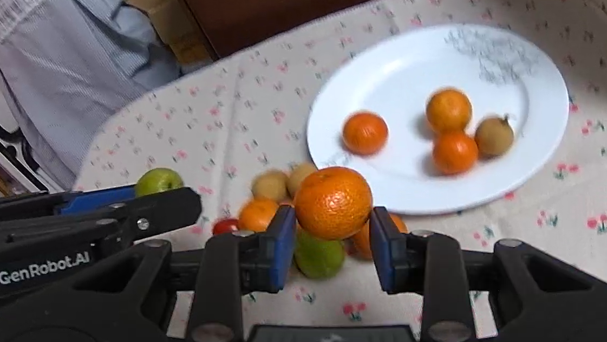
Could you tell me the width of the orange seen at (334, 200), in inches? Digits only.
1.1
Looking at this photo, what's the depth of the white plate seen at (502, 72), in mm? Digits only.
310
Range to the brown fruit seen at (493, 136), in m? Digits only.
0.242
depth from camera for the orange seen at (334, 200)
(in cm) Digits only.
14.3
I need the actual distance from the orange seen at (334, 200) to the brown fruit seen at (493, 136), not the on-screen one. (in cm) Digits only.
14.3
